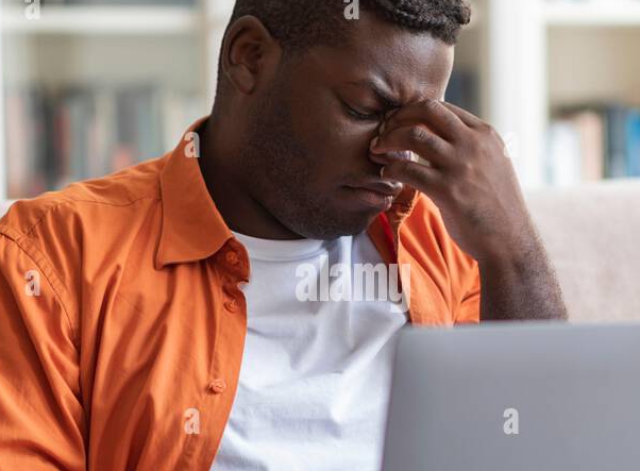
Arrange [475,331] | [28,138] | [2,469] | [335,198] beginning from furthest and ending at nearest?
[28,138] > [335,198] > [2,469] > [475,331]

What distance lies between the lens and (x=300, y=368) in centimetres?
133

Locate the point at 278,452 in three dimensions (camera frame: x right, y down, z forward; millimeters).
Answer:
(-36, 185, 1279)

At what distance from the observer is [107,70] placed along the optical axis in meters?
2.62

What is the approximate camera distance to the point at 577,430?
1014mm

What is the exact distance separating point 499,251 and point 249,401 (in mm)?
280

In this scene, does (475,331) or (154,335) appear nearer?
(475,331)

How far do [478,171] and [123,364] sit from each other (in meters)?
0.37

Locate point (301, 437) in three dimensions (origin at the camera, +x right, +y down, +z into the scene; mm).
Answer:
(-16, 174, 1294)

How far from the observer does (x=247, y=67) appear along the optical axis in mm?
1392

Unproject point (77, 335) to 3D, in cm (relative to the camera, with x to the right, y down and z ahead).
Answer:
(-20, 8, 127)

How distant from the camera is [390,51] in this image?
133 cm

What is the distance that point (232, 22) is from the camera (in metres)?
1.41

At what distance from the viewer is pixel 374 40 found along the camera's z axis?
52.1 inches

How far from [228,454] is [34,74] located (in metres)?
1.46

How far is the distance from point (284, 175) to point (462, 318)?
0.26 m

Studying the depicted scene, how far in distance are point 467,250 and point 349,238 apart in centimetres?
12

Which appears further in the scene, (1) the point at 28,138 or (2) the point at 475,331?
(1) the point at 28,138

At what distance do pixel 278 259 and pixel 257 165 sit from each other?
9cm

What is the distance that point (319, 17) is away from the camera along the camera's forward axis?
1.34 m

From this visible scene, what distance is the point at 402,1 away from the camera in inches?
51.8

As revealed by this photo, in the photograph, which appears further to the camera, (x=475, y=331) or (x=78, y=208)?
(x=78, y=208)

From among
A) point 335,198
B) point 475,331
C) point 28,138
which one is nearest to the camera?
point 475,331
